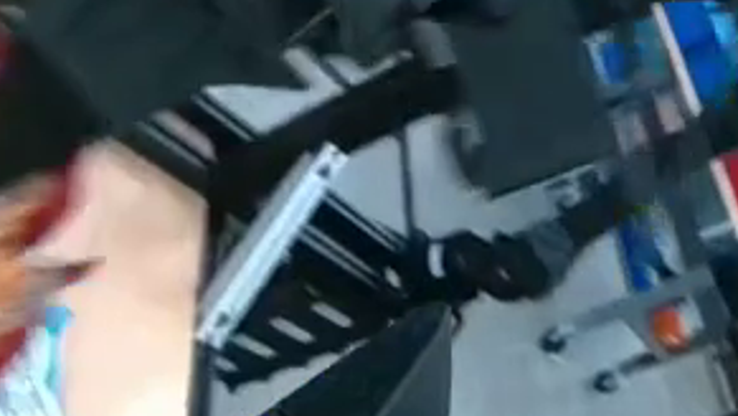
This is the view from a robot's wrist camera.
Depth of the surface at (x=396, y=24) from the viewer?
Approx. 11.2 cm
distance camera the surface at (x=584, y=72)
Approx. 18.7 cm
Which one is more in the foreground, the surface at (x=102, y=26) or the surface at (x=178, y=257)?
The surface at (x=102, y=26)
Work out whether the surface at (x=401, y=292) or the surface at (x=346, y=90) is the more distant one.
The surface at (x=401, y=292)
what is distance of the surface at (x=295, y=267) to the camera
Approx. 68.5 cm
